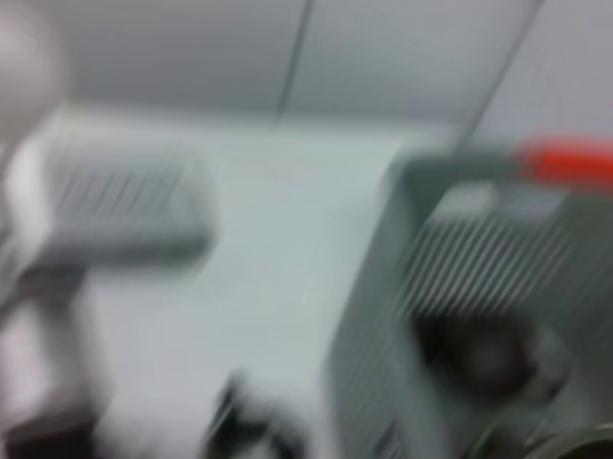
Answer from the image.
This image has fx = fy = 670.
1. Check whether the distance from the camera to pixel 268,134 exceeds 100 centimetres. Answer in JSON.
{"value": false}
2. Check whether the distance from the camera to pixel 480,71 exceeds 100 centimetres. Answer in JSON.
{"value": false}
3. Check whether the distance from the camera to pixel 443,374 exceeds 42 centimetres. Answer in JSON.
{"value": true}
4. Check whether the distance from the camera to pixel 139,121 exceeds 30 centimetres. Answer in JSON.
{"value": true}
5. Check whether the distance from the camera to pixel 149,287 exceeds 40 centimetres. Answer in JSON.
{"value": true}
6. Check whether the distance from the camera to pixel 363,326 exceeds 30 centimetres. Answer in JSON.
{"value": true}
